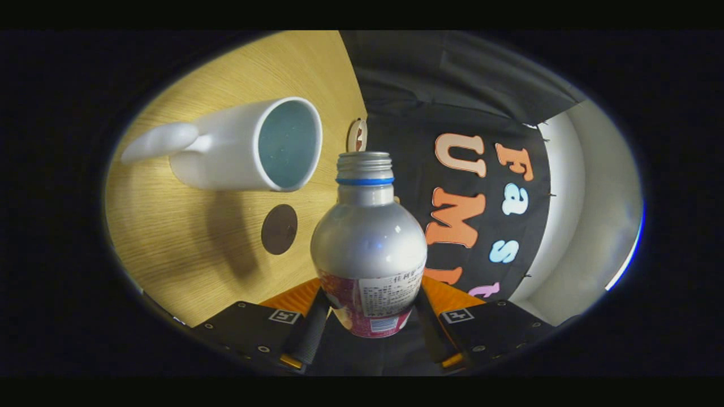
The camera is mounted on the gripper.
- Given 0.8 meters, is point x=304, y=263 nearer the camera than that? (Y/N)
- Y
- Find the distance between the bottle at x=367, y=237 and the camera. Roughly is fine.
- 0.09 meters
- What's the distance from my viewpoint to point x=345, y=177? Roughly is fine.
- 0.09 meters
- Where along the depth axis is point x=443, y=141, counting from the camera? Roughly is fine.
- 0.84 meters
